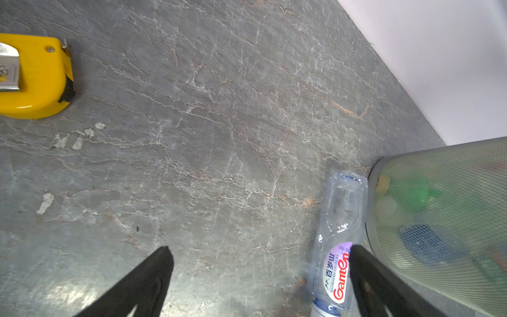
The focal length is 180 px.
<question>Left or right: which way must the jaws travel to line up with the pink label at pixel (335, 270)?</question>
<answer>right</answer>
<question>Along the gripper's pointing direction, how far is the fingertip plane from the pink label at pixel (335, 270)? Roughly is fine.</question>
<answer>7 centimetres</answer>
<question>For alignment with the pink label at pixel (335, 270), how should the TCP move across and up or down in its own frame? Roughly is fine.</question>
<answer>right: 9 centimetres, down: 12 centimetres</answer>
